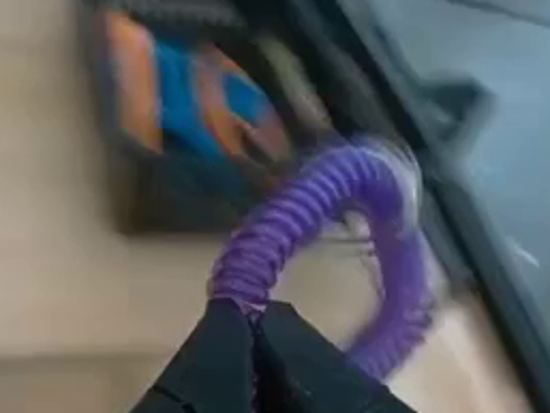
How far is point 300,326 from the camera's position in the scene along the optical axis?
0.316 feet

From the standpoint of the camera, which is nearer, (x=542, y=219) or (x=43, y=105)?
(x=43, y=105)

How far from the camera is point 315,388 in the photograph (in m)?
0.08

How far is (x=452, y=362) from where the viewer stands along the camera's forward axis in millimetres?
461

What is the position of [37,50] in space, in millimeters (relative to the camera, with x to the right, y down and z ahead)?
(-98, -64, 276)

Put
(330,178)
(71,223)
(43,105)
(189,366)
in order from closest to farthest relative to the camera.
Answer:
(189,366) < (330,178) < (71,223) < (43,105)

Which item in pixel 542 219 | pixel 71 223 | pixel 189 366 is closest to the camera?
pixel 189 366

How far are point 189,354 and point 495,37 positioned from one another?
10.365 ft

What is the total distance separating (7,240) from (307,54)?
0.15 m

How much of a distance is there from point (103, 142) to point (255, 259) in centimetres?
15.4

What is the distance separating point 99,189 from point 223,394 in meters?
0.18

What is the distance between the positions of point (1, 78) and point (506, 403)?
0.36 m

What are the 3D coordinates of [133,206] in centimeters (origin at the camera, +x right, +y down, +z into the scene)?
(-4.6, 0.0, 22.1)

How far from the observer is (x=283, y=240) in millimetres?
121

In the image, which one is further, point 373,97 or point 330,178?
point 373,97

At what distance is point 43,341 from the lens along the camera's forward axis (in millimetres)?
193

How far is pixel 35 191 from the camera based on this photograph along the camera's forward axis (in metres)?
0.23

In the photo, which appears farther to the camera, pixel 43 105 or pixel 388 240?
pixel 43 105

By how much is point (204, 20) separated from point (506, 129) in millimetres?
2351

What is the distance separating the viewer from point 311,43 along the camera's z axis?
0.29 meters

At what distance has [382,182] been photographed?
5.44 inches

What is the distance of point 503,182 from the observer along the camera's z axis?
7.450 feet

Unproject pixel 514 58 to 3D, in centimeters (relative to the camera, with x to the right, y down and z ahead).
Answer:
(96.0, -59.9, 295.2)
